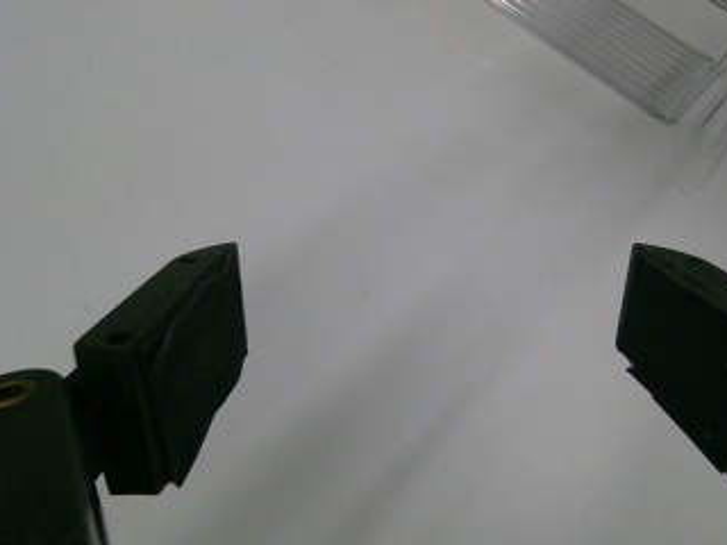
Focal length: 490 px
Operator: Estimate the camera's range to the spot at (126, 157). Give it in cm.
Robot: 24.2
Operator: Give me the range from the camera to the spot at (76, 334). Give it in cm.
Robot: 19.9
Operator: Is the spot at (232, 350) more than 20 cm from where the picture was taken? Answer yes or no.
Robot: No
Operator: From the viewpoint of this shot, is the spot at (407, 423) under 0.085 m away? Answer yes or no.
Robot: No
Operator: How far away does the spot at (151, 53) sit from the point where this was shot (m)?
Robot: 0.277
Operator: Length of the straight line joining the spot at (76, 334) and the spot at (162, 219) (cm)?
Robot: 6.0
